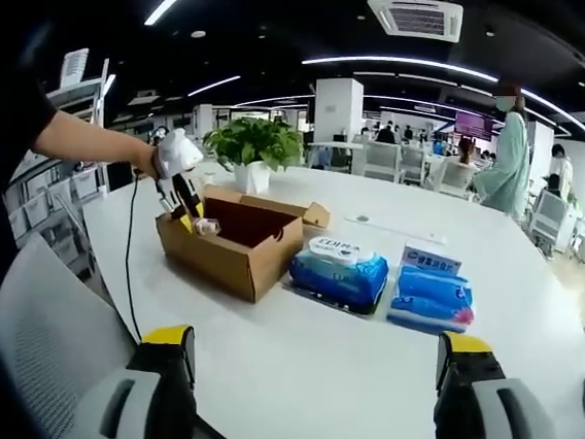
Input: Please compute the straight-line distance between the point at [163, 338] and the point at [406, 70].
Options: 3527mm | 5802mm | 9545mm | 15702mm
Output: 5802mm
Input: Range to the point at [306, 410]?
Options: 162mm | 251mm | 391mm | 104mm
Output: 162mm
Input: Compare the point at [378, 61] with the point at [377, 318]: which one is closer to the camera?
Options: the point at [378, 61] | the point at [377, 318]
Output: the point at [377, 318]
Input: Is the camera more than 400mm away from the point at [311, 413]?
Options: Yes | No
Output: No
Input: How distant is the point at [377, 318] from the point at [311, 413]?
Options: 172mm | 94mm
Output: 172mm
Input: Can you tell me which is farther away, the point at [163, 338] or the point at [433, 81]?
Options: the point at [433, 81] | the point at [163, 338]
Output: the point at [433, 81]
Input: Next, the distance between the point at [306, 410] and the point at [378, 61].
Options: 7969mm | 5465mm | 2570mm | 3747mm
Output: 5465mm
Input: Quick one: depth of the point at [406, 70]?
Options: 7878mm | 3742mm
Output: 3742mm
